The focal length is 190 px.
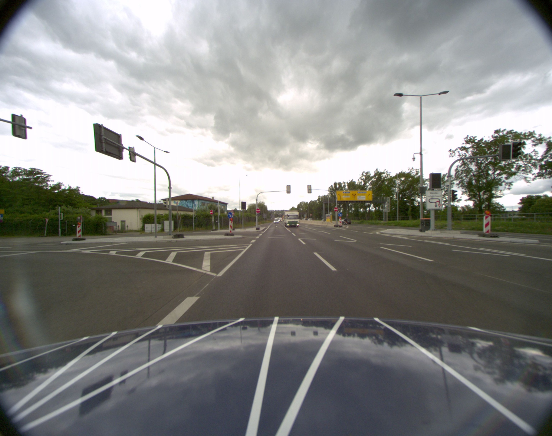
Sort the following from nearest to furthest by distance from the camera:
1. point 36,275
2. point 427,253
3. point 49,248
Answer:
1. point 36,275
2. point 427,253
3. point 49,248

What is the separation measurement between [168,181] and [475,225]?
1462 inches

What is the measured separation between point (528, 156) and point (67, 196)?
81.4 metres

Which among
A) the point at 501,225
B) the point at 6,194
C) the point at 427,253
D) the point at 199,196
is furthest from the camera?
the point at 199,196

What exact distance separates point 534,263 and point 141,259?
47.6 ft

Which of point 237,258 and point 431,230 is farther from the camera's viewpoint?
point 431,230

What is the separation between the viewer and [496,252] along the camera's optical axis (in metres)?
7.90

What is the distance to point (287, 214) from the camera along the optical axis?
3726 cm

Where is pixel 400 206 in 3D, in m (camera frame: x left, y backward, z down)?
(-32.78, -51.58, -3.58)

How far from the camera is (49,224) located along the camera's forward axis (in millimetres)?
27530

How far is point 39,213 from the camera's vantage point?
3372 cm

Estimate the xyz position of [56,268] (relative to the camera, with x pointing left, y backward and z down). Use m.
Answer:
(8.36, -7.36, 1.85)

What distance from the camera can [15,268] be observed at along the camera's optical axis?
753 centimetres

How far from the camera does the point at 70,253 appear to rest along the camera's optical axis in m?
10.7

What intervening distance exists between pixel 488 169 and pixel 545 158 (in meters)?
10.2

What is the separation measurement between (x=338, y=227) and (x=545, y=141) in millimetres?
28884

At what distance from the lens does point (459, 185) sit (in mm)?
34884

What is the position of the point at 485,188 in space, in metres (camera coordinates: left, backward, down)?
(-33.03, -30.67, -5.05)

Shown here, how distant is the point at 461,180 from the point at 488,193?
168 inches

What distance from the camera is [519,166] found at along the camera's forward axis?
29.5 metres

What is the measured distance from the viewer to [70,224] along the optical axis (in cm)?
2888

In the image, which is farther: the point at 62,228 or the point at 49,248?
the point at 62,228

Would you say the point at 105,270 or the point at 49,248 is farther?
the point at 49,248
